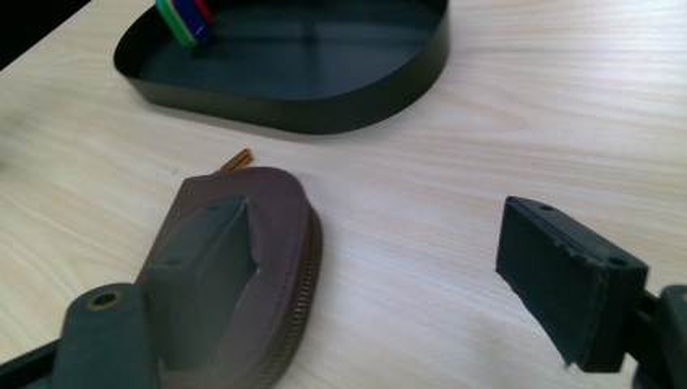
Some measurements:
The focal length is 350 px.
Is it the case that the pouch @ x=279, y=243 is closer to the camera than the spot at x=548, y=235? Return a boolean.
false
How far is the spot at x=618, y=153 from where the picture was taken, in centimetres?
approximately 16.5 centimetres
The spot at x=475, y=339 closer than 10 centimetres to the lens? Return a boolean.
false
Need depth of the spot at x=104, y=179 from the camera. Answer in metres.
approximately 0.260 metres
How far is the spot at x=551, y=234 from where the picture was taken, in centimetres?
approximately 7.6 centimetres
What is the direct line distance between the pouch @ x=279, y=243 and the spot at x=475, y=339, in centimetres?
approximately 8.8 centimetres
